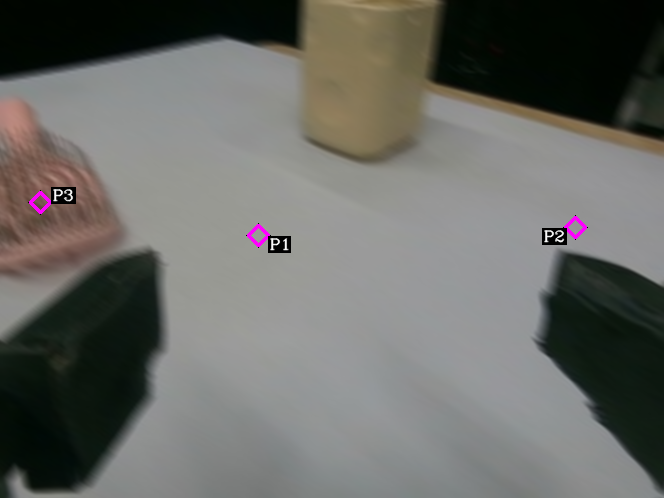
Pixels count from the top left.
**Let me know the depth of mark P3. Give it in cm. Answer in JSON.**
{"result_cm": 26}

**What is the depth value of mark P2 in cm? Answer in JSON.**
{"result_cm": 29}

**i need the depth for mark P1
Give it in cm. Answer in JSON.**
{"result_cm": 27}

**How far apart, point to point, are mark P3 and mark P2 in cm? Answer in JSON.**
{"result_cm": 33}

